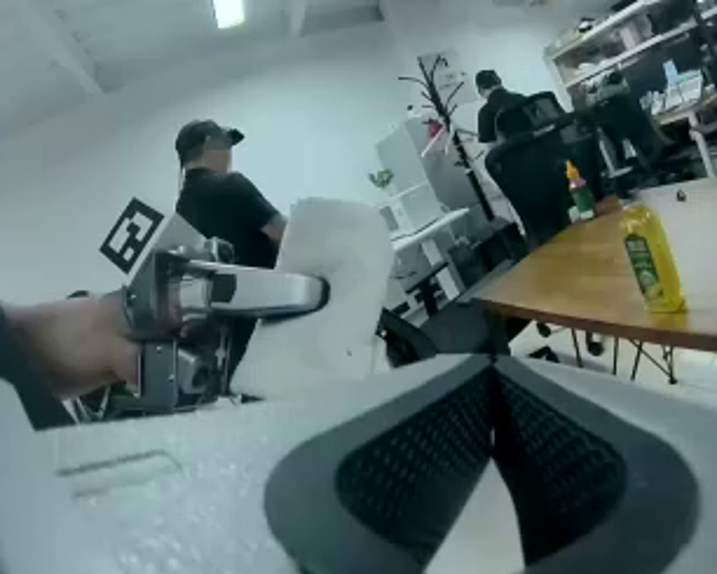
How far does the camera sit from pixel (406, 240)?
2.11 metres
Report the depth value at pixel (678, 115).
1.61 metres
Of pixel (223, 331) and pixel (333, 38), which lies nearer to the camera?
pixel (223, 331)
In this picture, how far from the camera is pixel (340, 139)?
3.06 metres
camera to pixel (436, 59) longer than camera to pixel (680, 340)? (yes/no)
yes
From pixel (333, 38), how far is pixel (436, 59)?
1.04 metres
